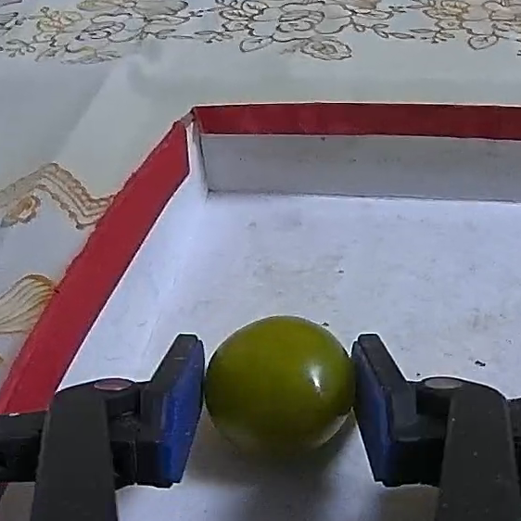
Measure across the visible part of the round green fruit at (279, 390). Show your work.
True span ~ 3.0 cm
Endpoints: (279, 315), (279, 456)
Apparent span = 456 - 315 = 141 px
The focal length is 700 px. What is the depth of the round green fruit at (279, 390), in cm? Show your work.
Depth = focal length * true span / apparent span = 700 * 3.0 / 141 = 14.9 cm
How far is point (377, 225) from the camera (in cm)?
23.3
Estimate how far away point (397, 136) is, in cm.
23.3
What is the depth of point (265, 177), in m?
0.245
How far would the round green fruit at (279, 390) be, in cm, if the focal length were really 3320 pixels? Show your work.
Depth = focal length * true span / apparent span = 3320 * 3.0 / 141 = 70.6 cm
